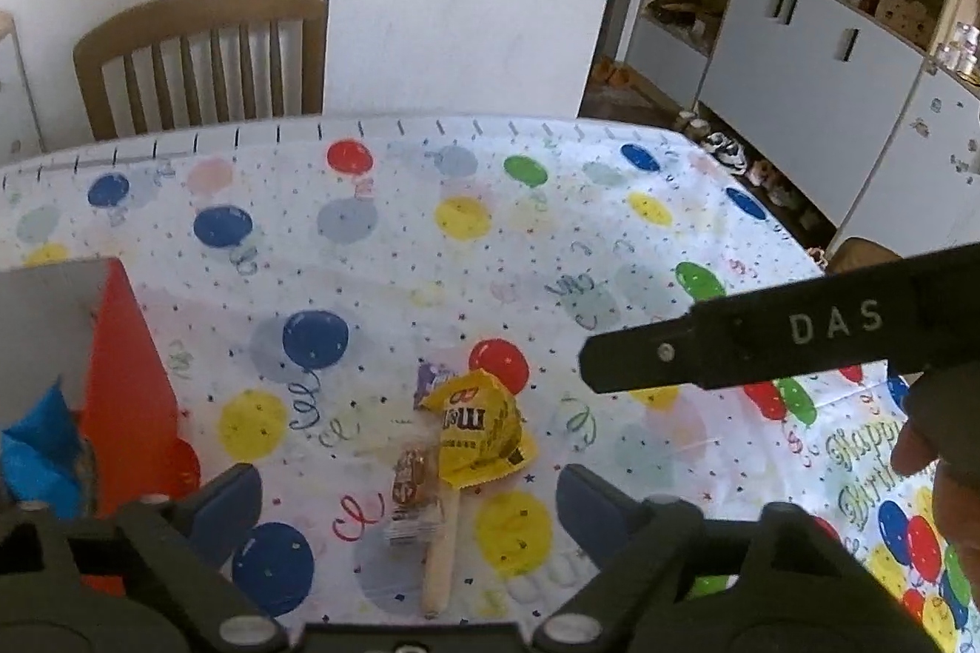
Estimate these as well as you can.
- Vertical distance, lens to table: 241 millimetres
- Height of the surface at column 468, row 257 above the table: 0 millimetres
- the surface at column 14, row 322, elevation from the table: 77 millimetres
